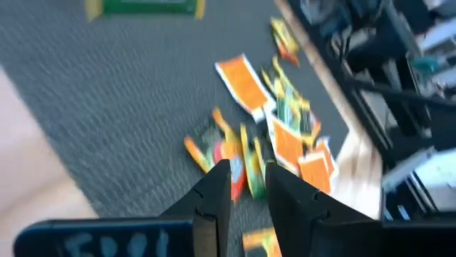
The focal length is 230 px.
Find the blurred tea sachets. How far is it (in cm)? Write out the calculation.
Position in the image: (246, 86)
Edges: (228, 59), (264, 117)
Span in the image = sqrt((264 - 228)^2 + (117 - 59)^2) = 68 px
Physical span: about 8.8 cm
Distance from the camera = focal length * physical span / span in the image = 230 * 8.8 / 68 = 29.8 cm
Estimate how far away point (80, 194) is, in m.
0.146
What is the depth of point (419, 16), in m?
0.902
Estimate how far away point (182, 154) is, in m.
0.205
